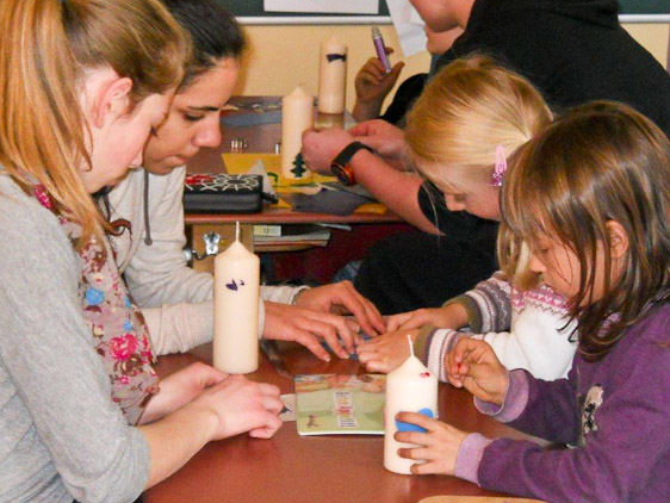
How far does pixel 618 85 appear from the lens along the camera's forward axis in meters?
2.13

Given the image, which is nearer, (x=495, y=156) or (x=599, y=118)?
(x=599, y=118)

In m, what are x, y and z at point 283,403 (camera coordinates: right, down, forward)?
(-0.07, 0.20, 1.41)

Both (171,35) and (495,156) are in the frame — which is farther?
(495,156)

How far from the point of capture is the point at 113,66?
1.24 meters

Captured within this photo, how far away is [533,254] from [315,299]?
48 centimetres

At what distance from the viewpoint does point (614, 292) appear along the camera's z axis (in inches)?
52.1

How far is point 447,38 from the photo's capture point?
9.04ft

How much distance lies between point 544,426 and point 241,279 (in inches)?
18.1

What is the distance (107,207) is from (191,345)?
262 mm

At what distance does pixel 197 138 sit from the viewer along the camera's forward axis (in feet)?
5.89

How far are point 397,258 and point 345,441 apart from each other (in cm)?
114

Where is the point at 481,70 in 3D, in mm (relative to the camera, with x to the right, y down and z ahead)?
(245, -303, 1790)

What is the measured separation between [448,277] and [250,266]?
90 cm

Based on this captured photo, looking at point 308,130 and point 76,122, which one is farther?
point 308,130

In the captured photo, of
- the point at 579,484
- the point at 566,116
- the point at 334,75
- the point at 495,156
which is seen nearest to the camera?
the point at 579,484

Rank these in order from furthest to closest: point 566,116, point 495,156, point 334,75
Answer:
point 334,75
point 495,156
point 566,116

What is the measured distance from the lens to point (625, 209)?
129 cm

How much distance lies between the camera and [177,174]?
6.26 ft

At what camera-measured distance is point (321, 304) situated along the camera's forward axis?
69.2 inches

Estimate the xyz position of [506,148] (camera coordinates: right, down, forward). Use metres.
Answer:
(0.27, -0.17, 1.72)

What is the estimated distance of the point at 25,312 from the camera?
3.58 ft

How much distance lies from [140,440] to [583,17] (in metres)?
1.44
